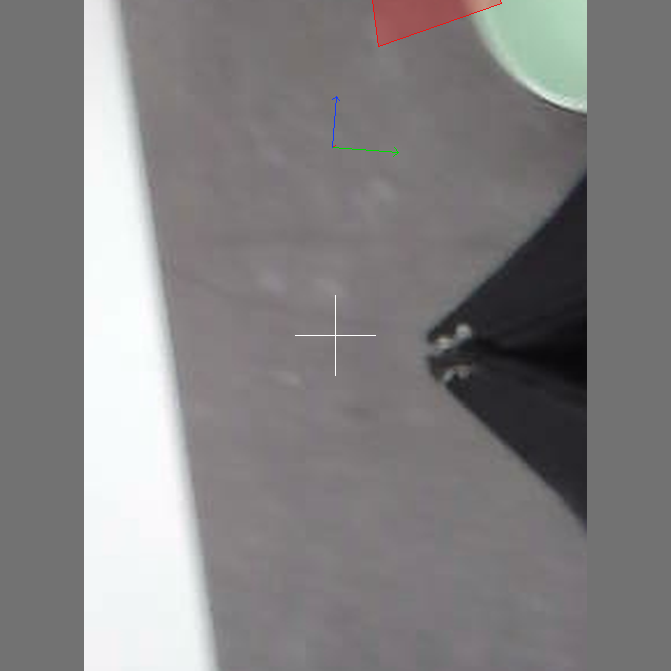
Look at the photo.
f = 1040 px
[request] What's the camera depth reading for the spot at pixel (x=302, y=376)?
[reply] ~0.66 meters
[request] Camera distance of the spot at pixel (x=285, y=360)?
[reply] ~0.68 meters
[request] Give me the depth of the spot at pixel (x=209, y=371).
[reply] ~0.78 meters
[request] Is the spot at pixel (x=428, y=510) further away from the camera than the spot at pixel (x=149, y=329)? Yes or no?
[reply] no
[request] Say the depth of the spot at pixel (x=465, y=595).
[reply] ~0.54 meters
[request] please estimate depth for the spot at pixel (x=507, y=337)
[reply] ~0.11 meters
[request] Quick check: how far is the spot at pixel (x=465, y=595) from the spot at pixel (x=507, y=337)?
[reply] ~0.46 meters
